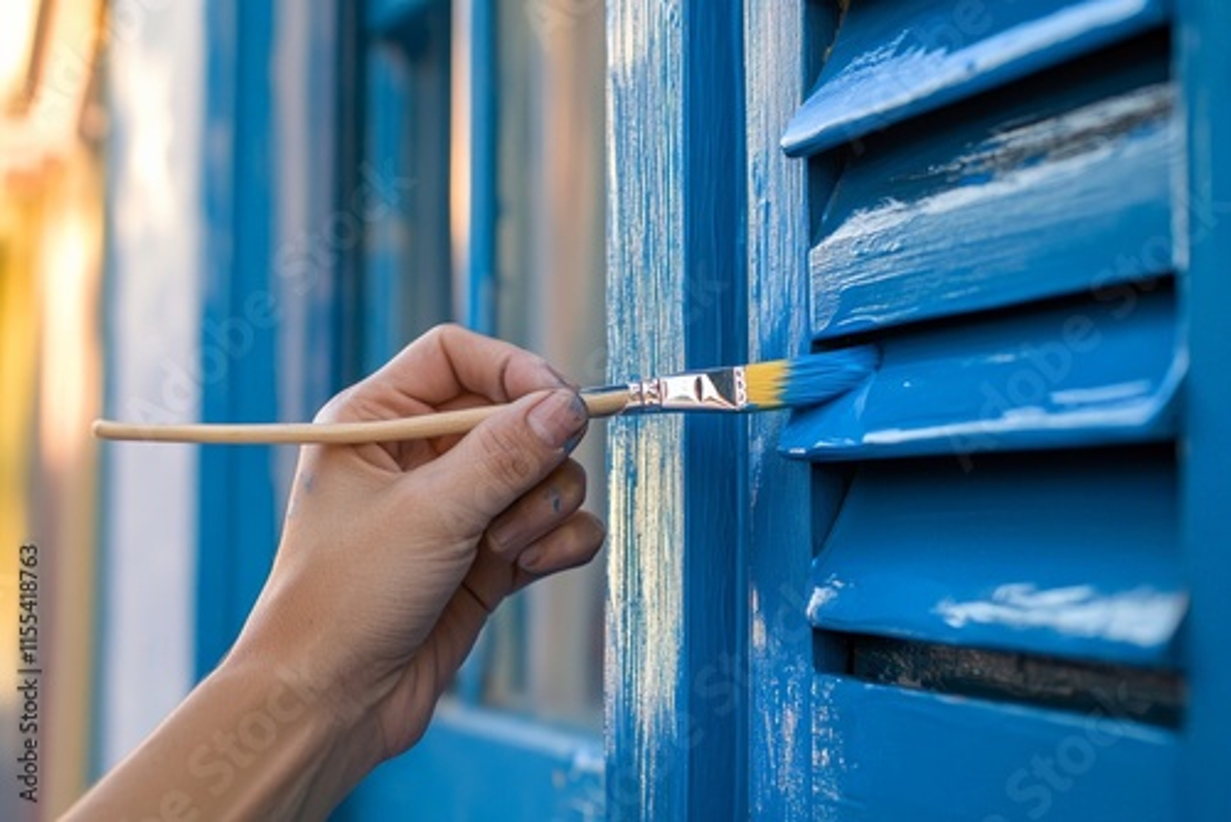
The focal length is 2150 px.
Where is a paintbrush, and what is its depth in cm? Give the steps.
Pixel: (597, 399)
Edges: (102, 436), (870, 370)
Size in pixels = sqrt((870 - 102)**2 + (436 - 370)**2) = 771 px
True size ~ 19.9 cm
Depth = focal length * true size / size in pixels = 2150 * 19.9 / 771 = 55.5 cm
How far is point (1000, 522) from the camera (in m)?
0.502
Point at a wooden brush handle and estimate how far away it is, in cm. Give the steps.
Pixel: (336, 431)
Edges: (99, 436), (626, 402)
Size in pixels = sqrt((626 - 99)**2 + (436 - 402)**2) = 528 px
True size ~ 14.4 cm
Depth = focal length * true size / size in pixels = 2150 * 14.4 / 528 = 58.6 cm
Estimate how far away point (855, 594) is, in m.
0.537
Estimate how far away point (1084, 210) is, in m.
0.477
